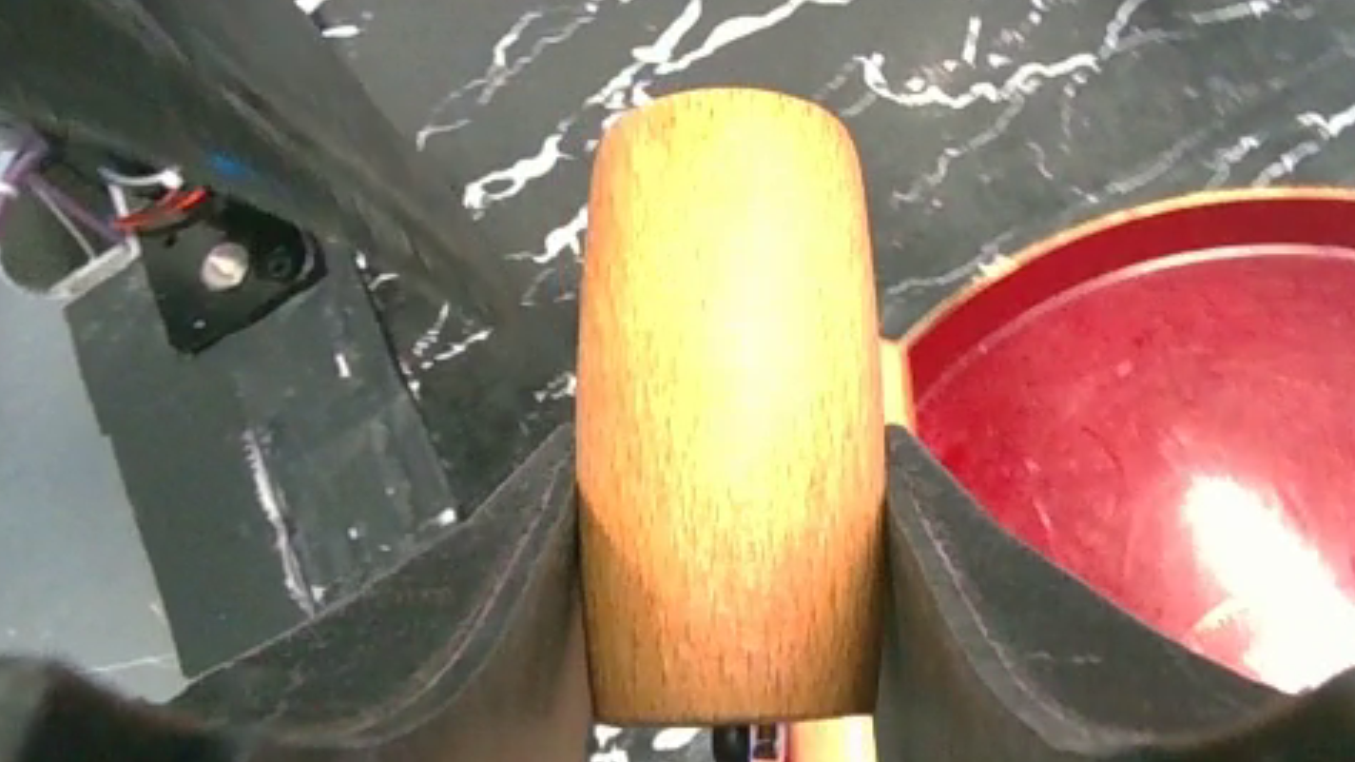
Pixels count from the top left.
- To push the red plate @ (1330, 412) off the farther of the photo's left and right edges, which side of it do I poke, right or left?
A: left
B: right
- B
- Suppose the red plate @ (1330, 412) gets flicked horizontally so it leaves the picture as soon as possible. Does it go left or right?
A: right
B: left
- A
